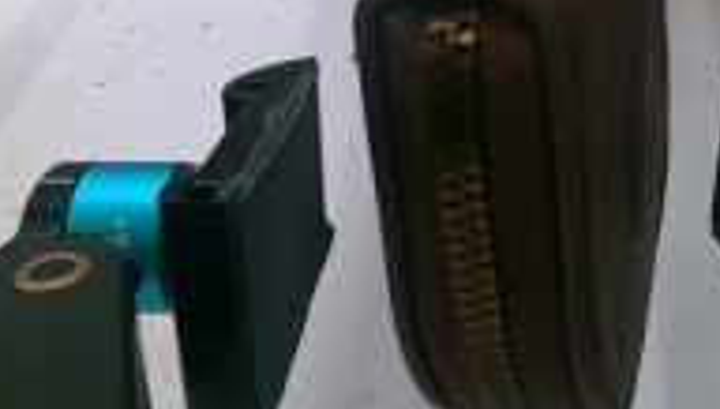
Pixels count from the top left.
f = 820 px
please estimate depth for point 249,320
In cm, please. 8.2 centimetres
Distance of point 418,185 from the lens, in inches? 3.3 inches
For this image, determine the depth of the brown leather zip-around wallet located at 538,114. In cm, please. 7.8 centimetres
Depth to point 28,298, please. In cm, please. 6.9 centimetres
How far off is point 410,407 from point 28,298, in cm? 14.1 centimetres
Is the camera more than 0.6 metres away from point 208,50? no
